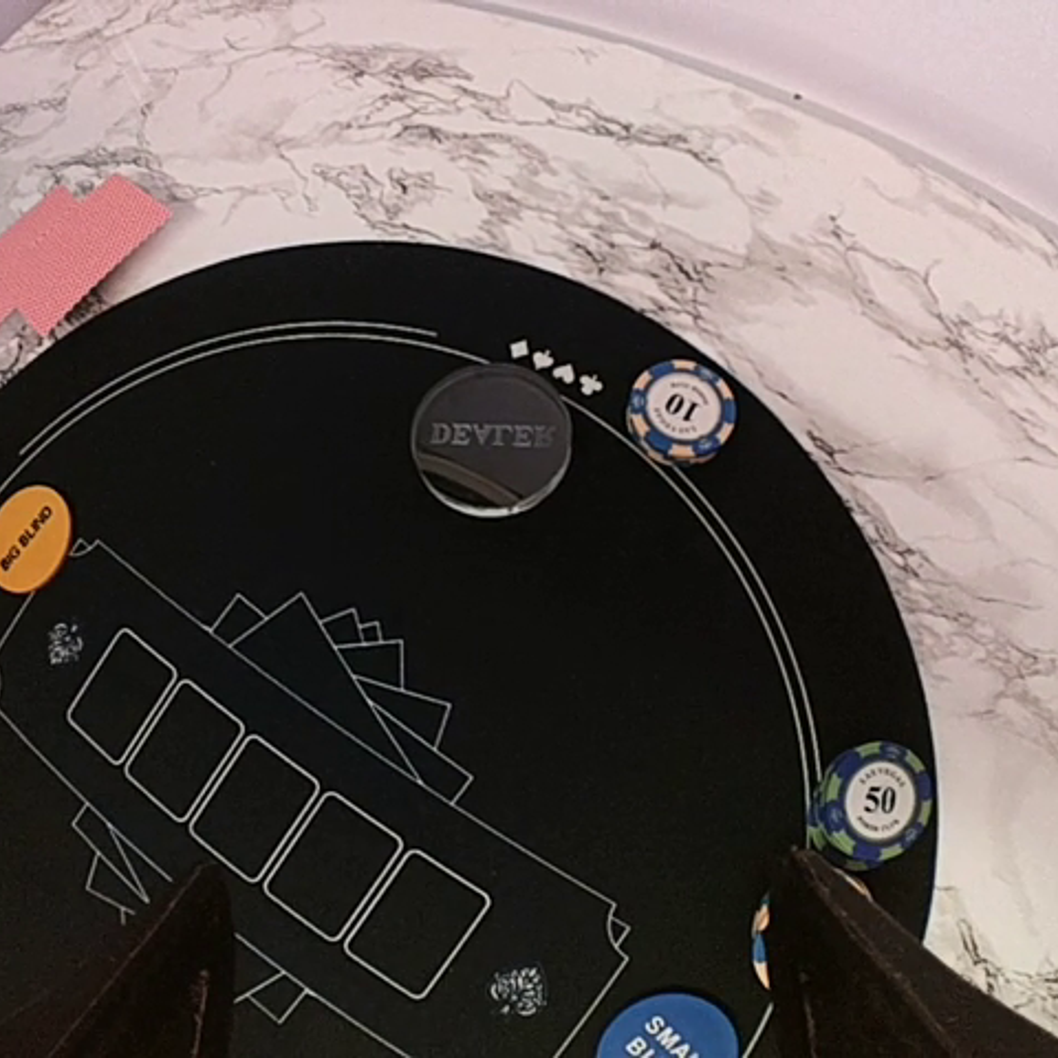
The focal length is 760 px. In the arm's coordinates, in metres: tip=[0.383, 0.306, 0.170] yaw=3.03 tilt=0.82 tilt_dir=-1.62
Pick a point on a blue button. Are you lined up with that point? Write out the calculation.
Blue button: pixel (673, 1023)
Going straight down, the gripper lands at: (532, 843)
Offset right in the image: about 0.046 m
Offset up in the image: about -0.065 m
Image right, in the arm's axes = (cos(yaw), sin(yaw)) = (cos(3.03), sin(3.03)) = (-0.994, 0.111)
Image up, in the arm's axes = (-sin(yaw), cos(yaw)) = (-0.111, -0.994)
Move = offset right * image right + offset up * image up = 0.046 * (-0.994, 0.111) + (-0.065) * (-0.111, -0.994) = (-0.039, 0.070) m
New position = tip + move = (0.383, 0.306) + (-0.039, 0.070) = (0.344, 0.376) m
Distance to move = sqrt((-0.039)^2 + 0.070^2) = 0.080 m
Lined up (within 0.02 m)? 0.080 >= 0.02, so no
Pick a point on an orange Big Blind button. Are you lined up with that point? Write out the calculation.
Orange Big Blind button: pixel (31, 530)
Going straight down, the gripper lands at: (532, 843)
Offset right in the image: about -0.214 m
Offset up in the image: about 0.118 m
Image right, in the arm's axes = (cos(yaw), sin(yaw)) = (cos(3.03), sin(3.03)) = (-0.994, 0.111)
Image up, in the arm's axes = (-sin(yaw), cos(yaw)) = (-0.111, -0.994)
Move = offset right * image right + offset up * image up = -0.214 * (-0.994, 0.111) + 0.118 * (-0.111, -0.994) = (0.200, -0.141) m
New position = tip + move = (0.383, 0.306) + (0.200, -0.141) = (0.583, 0.165) m
Distance to move = sqrt(0.200^2 + (-0.141)^2) = 0.245 m
Lined up (within 0.02 m)? 0.245 >= 0.02, so no
